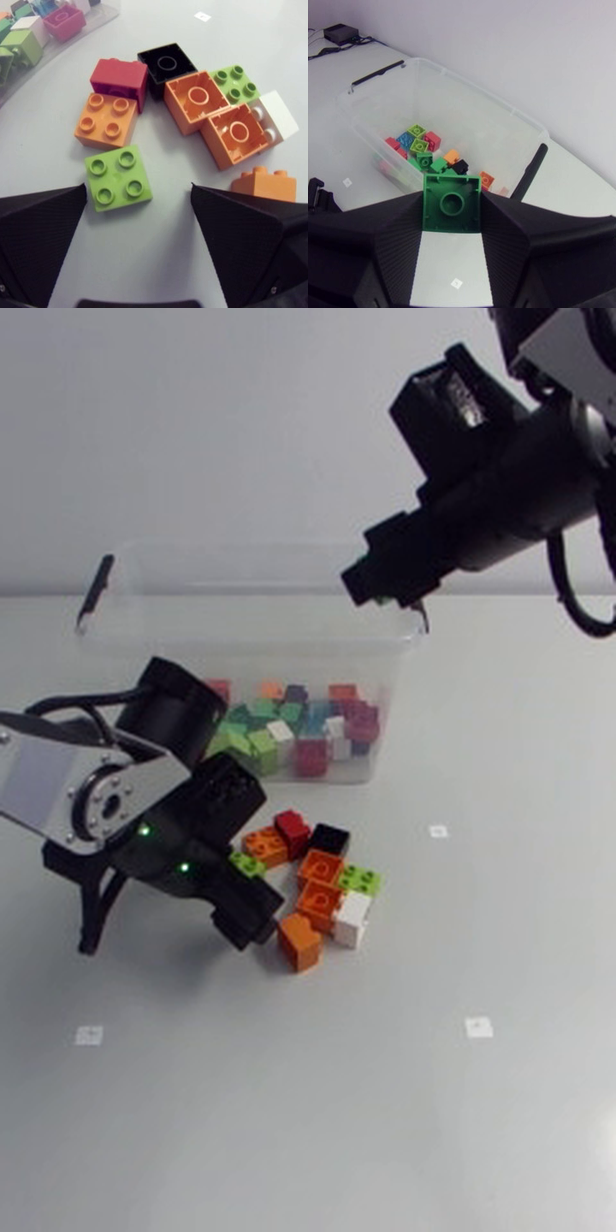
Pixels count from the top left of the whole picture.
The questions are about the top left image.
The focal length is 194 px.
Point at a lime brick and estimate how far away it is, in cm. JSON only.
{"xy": [119, 178], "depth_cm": 10.2}
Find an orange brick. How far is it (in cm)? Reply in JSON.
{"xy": [265, 185], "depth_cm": 8.4}
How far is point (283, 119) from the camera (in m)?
0.095
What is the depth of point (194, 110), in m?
0.116
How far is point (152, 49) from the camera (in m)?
0.126
